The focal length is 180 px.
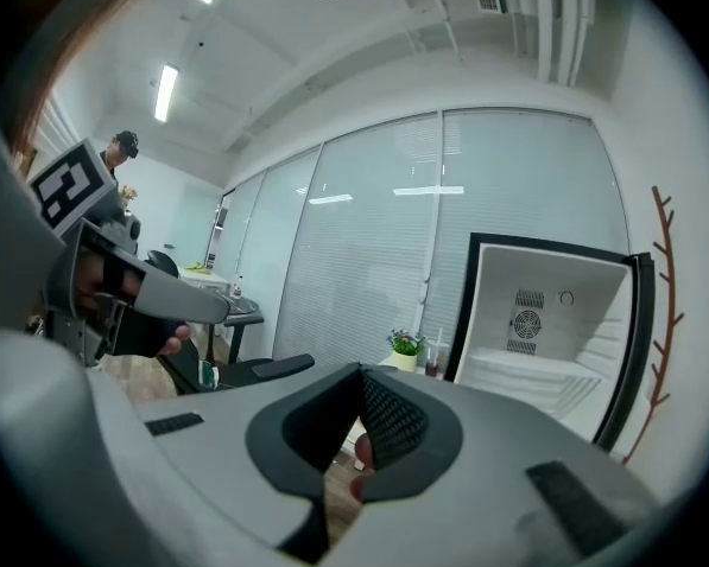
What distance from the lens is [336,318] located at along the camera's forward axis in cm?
112.7

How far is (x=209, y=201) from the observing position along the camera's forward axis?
3.03 m

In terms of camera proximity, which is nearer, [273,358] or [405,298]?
[405,298]

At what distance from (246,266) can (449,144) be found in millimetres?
2219

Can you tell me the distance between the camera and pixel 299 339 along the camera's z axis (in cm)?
127.5

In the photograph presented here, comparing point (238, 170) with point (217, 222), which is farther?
point (217, 222)

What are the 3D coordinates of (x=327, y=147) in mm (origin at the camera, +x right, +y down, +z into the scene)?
(-264, -1277, 1422)

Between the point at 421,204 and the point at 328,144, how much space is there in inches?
47.28

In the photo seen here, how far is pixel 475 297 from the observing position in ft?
1.04

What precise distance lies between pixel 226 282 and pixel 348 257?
1.90 metres

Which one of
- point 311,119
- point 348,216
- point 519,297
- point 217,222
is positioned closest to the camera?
point 519,297

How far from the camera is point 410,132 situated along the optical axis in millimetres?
976

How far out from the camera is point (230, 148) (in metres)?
3.04

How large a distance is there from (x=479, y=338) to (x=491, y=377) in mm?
128

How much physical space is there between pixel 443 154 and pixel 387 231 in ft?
1.94

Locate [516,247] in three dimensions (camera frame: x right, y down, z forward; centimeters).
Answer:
(32.2, -6.9, 27.9)

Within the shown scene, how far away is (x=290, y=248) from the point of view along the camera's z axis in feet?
4.80

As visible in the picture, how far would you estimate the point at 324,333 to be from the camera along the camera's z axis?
1.16m

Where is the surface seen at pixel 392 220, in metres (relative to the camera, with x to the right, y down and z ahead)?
(0.221, -0.369, 0.990)

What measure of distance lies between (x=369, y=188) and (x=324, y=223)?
1.369 feet

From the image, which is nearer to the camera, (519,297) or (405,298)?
(519,297)

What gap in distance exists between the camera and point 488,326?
45.2cm

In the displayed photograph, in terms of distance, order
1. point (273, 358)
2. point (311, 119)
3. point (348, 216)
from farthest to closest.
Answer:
point (311, 119), point (273, 358), point (348, 216)
